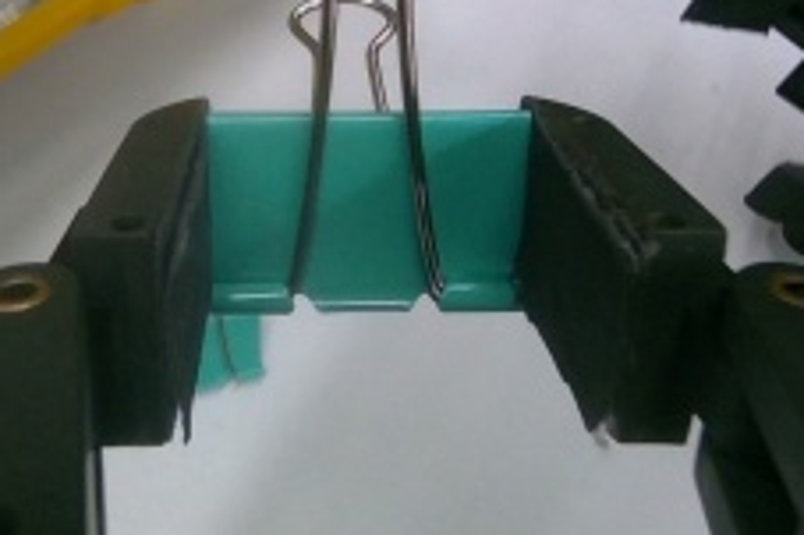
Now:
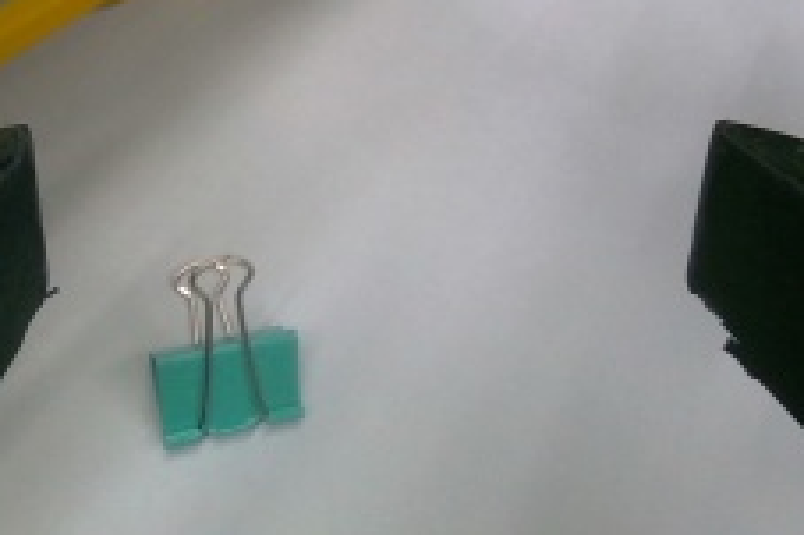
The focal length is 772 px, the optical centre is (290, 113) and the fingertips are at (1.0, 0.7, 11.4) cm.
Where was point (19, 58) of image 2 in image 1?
[17, 71]
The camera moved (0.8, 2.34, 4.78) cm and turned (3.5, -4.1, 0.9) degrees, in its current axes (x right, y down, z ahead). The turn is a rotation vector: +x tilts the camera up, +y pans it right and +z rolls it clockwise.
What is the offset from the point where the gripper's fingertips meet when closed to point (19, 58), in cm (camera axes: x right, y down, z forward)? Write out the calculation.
Match in image 1: (17, 71)
Lens distortion: small
Corrected for the turn = (17, 71) rotated by (-3.5, 4.1, -0.9) degrees = (78, 122)
Parallax in y = 122 − 58 = 64 px
Pixels from centre = 122 − 113 = 9 px
Depth = (focal length × move down − pixels from centre × move ahead) / parallax = (772 × 2.34 − 9 × 4.78) / 64 = (1806.48 − 43.02) / 64 = 1763.46 / 64 = 27.6 cm
Right of the camera = (x − centre x) × depth / focal length = (19 − 290) × 27.6 / 772 = -9.7 cm
Down from the camera = (y − centre y) × depth / focal length = (58 − 113) × 27.6 / 772 = -2.0 cm
Offset = (right, down, depth) − fingertips = (-9.7, -2.0, 27.6) − (1.0, 0.7, 11.4) = (-10.7, -2.7, 16.2) cm
If I closed now, would that point be between the fingertips? no
